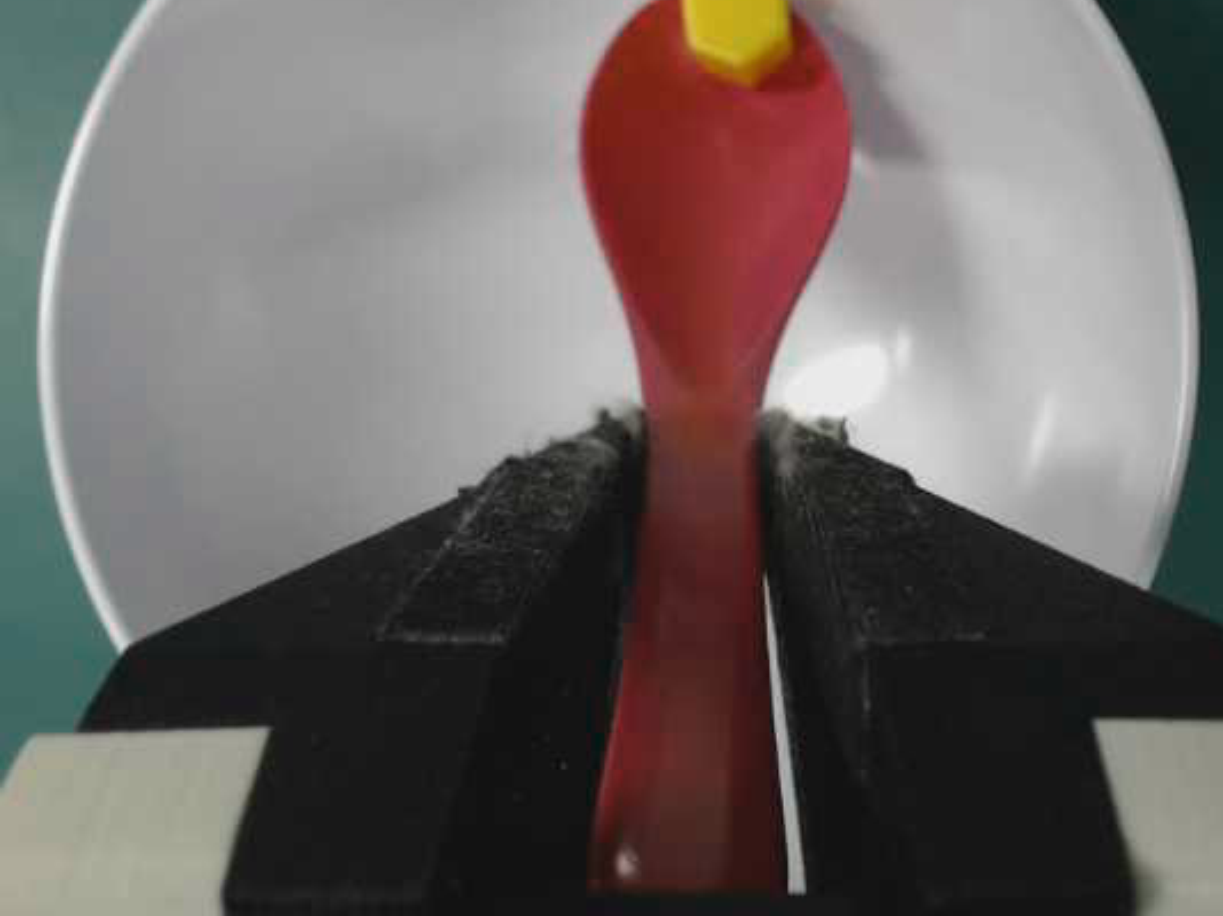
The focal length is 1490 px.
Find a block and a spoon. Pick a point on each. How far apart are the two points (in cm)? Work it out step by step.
Block: at (738, 24), depth ~ 19.7 cm
Spoon: at (715, 207), depth ~ 18.5 cm
Difference in the image plane ~ 2.6 cm
Depth difference = 19.7 - 18.5 = 1.2 cm
Straight-line distance = sqrt(difference in the image plane**2 + depth difference**2) = sqrt(2.6**2 + 1.2**2) = 2.9 cm
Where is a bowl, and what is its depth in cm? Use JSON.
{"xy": [324, 230], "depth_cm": 22.5}
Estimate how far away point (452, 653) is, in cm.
8.8
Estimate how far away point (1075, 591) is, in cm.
9.8
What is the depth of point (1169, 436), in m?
0.18
